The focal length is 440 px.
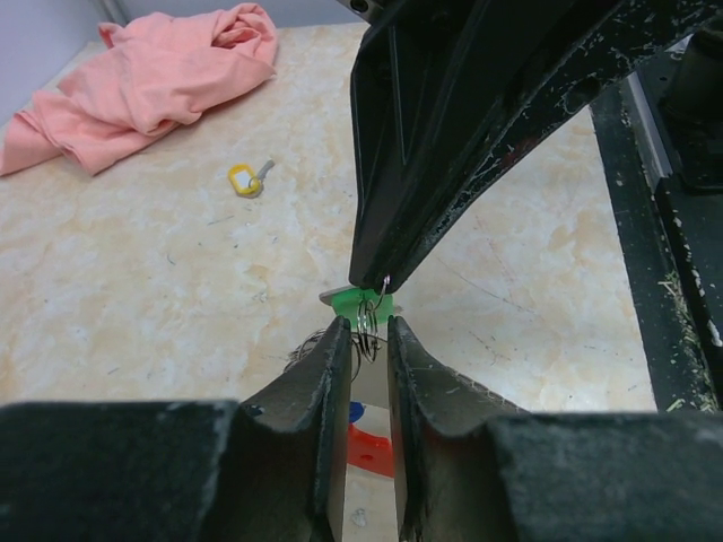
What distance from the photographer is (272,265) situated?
0.358 metres

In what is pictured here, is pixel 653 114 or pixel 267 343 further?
pixel 653 114

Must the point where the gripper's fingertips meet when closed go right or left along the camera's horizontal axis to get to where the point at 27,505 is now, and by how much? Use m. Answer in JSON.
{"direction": "left", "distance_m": 0.024}

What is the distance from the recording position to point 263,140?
1.518 feet

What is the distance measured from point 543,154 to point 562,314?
167 millimetres

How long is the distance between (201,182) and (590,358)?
0.371 meters

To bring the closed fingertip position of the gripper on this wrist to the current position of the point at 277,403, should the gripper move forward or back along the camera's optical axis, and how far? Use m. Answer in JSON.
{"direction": "back", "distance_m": 0.072}

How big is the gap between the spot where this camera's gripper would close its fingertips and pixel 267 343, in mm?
183

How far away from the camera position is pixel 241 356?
31.1cm

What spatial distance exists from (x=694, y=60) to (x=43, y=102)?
0.627 m

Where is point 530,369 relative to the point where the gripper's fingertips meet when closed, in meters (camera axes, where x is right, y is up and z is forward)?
(0.102, -0.043, 0.128)

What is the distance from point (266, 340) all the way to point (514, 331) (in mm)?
172

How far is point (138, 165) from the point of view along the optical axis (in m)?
0.466

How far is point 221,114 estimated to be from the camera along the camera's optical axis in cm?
50.4

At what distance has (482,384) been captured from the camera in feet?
0.905

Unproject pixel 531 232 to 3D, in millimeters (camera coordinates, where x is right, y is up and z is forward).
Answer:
(128, 31, 342)

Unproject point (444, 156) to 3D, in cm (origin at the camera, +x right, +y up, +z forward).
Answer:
(2.0, 3.0, 11.6)

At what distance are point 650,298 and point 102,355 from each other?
1.321 ft

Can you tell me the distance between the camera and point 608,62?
0.345 feet

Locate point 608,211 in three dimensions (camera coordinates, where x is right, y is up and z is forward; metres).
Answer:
(0.189, 0.047, 0.344)

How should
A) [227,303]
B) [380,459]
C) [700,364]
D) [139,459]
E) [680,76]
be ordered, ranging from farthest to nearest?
[680,76] > [227,303] > [700,364] > [380,459] > [139,459]

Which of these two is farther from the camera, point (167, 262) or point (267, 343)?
point (167, 262)

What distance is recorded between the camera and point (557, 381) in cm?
27.1

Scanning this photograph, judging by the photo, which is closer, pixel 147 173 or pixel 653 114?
pixel 653 114

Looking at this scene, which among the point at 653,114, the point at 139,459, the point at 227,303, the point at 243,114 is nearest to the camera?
the point at 139,459

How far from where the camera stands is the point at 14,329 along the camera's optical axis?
1.160 feet

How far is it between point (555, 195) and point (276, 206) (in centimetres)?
24.0
